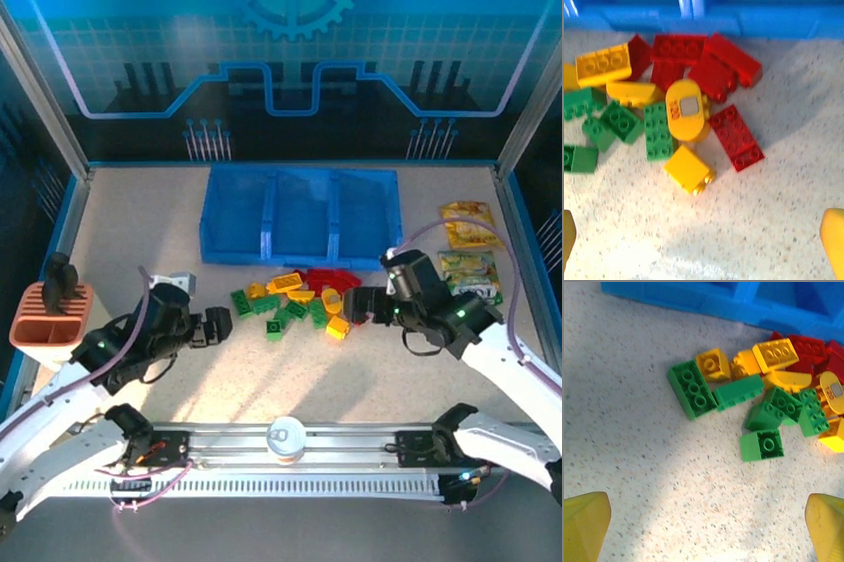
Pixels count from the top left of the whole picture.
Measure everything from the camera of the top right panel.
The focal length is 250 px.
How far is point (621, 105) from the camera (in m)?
0.285
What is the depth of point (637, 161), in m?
0.294
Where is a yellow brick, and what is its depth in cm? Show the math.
Position in the image: (690, 169)
Edge pixels: (673, 155), (704, 186)
Apparent size = sqrt((704 - 673)^2 + (186 - 155)^2) = 44 px
Physical size: about 4.4 cm
Distance from the camera = focal length * physical size / apparent size = 250 * 4.4 / 44 = 25.0 cm
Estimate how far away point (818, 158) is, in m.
0.241
